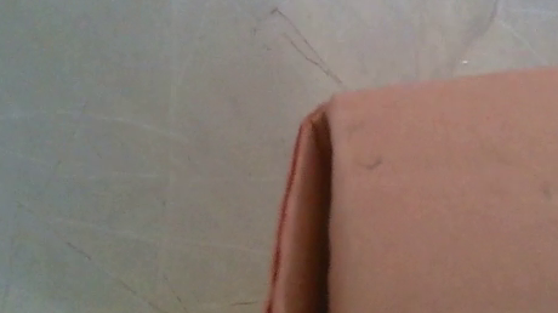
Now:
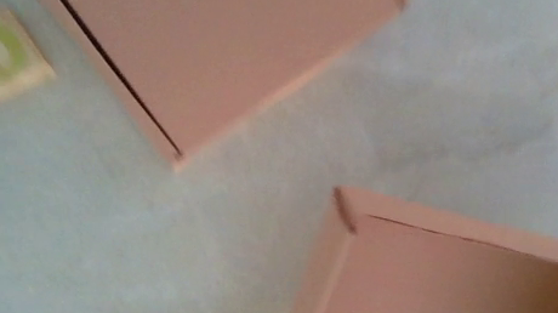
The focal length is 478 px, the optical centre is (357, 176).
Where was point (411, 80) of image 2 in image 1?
out of view
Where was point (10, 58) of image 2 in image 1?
out of view
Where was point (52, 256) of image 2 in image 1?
out of view
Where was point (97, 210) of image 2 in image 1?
out of view
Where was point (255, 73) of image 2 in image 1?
out of view
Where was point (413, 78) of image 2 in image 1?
out of view
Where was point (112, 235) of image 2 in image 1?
out of view
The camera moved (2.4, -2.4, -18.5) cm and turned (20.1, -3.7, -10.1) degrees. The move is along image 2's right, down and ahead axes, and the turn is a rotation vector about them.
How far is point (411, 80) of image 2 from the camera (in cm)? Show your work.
Match in image 1: out of view, so can't triangulate
Depth ≈ 30.9 cm
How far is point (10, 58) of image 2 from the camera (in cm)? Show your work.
Match in image 1: out of view, so can't triangulate
Depth ≈ 20.1 cm
